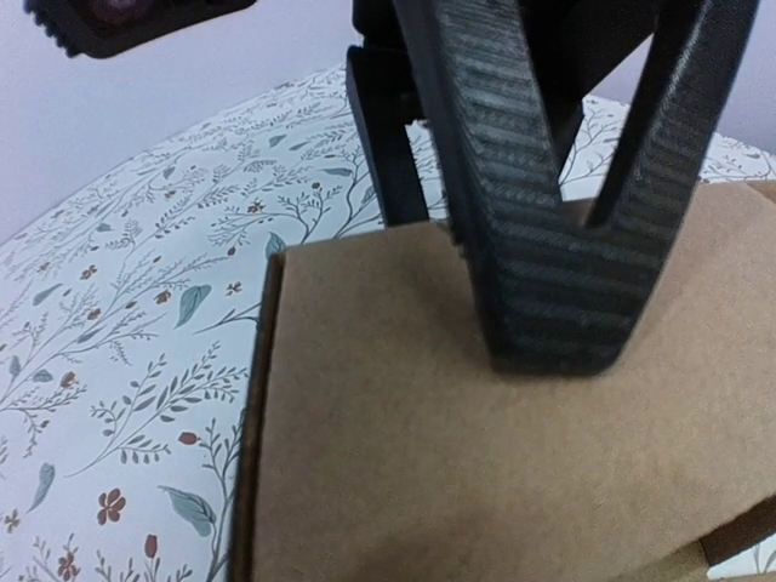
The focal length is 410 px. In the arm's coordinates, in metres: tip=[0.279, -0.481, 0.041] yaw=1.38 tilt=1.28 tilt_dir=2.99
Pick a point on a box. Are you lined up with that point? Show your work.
Box: pixel (400, 461)
Where the gripper would land, going straight down: (386, 498)
Gap right in the image ≈ 0.009 m
Gap up in the image ≈ -0.018 m (measured in the arm's xy plane; from this camera angle, the point appears above the landing spot)
Image right, in the arm's axes = (cos(yaw), sin(yaw)) = (cos(1.38), sin(1.38)) = (0.190, 0.982)
Image up, in the arm's axes = (-sin(yaw), cos(yaw)) = (-0.982, 0.190)
Move = gap right · image right + gap up · image up = 0.009 · (0.190, 0.982) + (-0.018) · (-0.982, 0.190) = (0.019, 0.005) m
Target = tip + move = (0.279, -0.481) + (0.019, 0.005) = (0.298, -0.476) m
Length of the move = √(0.019² + 0.005²) = 0.01965 m
Lined up (within 0.02 m)? 0.01965 < 0.02, so yes
